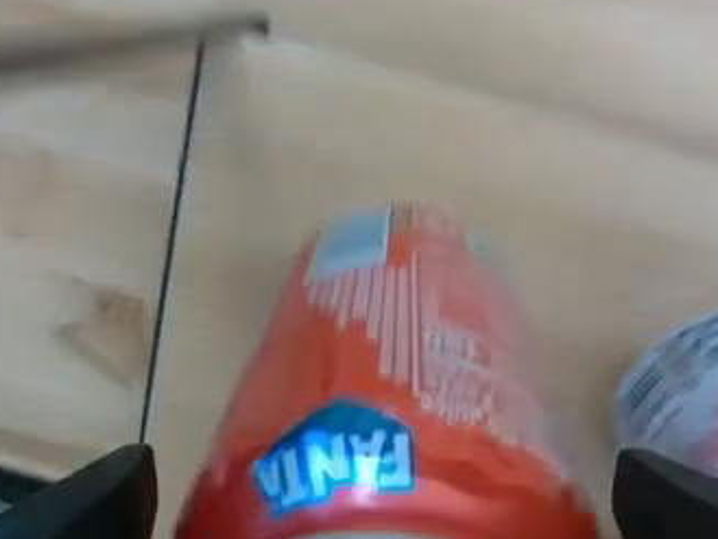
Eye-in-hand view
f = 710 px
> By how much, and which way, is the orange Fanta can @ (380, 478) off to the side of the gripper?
left by 0.3cm
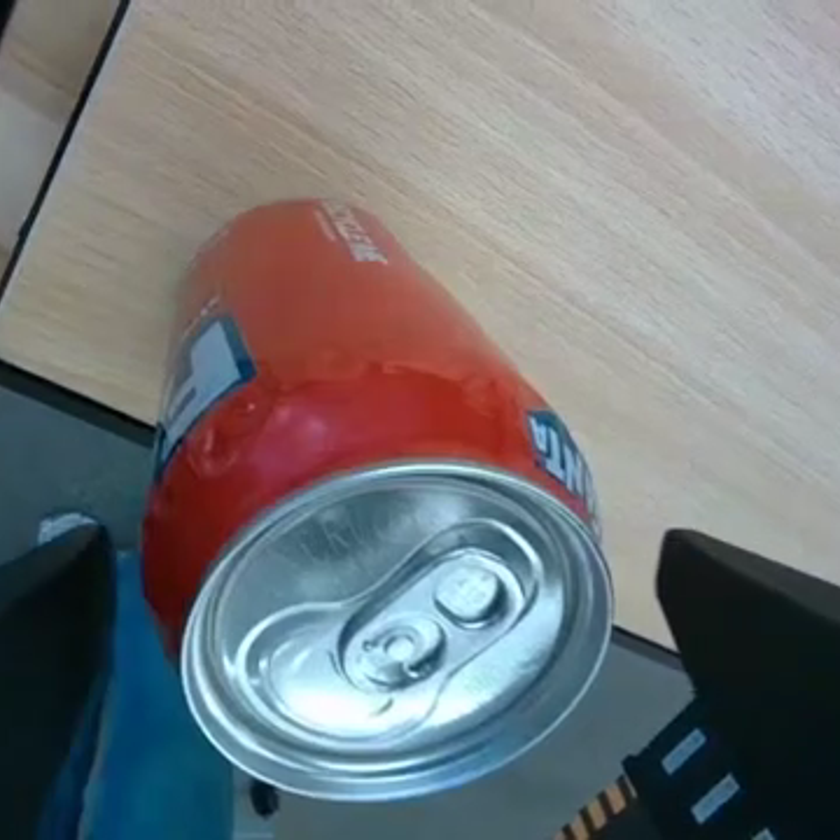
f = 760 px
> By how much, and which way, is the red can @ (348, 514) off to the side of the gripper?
left by 0.7cm
